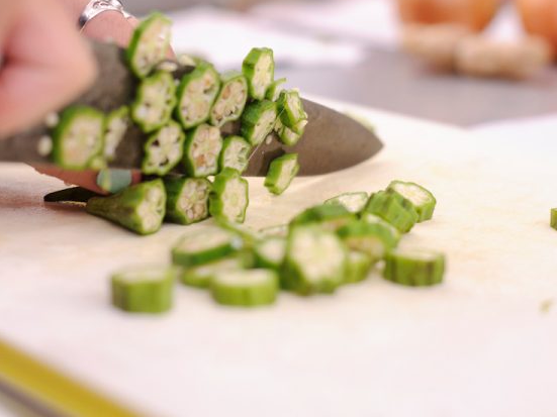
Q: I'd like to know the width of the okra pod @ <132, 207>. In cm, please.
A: Something like 1.8 cm.
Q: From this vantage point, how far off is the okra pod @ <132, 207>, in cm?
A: I'd say 62.5 cm.
